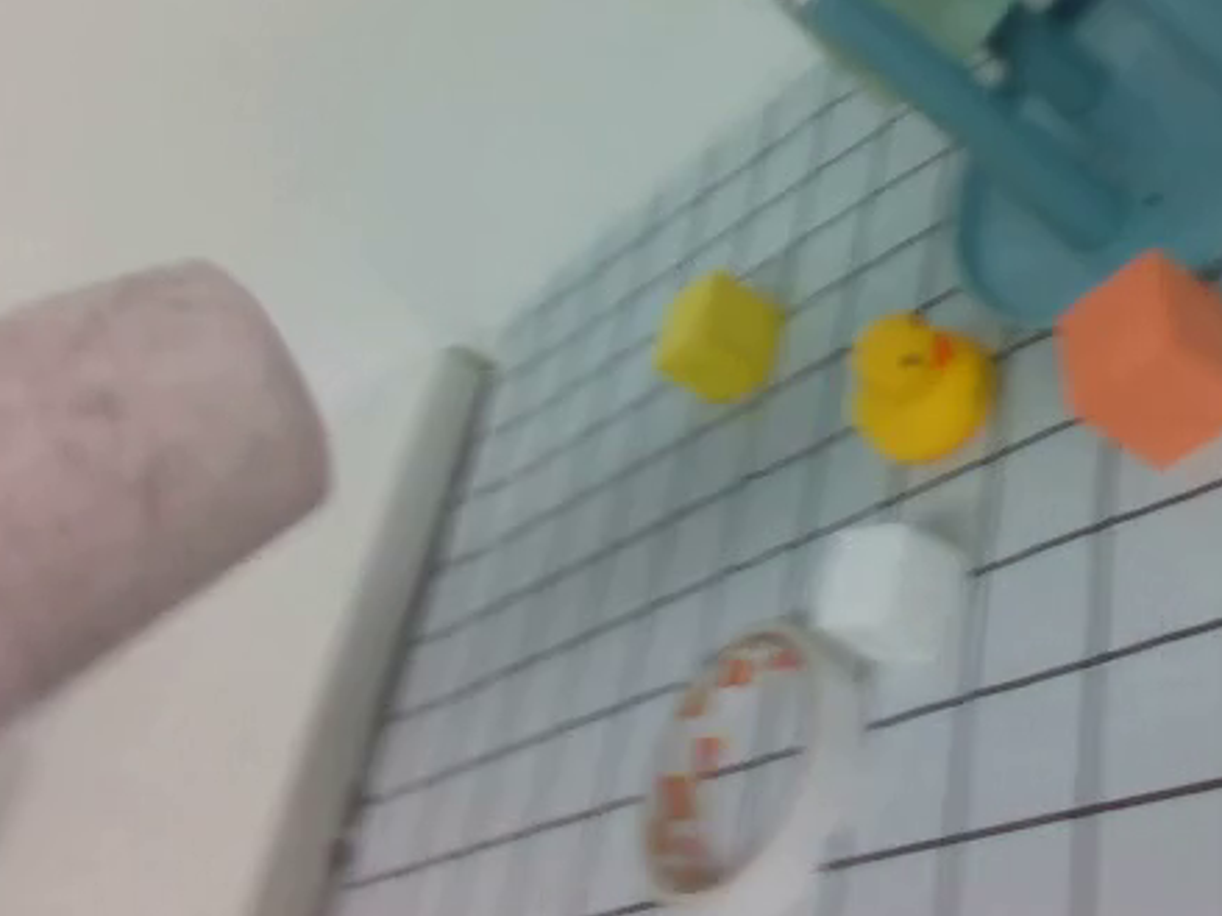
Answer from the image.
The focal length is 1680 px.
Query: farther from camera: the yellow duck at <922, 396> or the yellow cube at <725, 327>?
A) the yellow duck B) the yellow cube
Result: B
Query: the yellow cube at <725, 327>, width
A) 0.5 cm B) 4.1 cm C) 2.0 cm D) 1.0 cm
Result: B
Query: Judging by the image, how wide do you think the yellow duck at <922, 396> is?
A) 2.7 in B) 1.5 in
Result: B
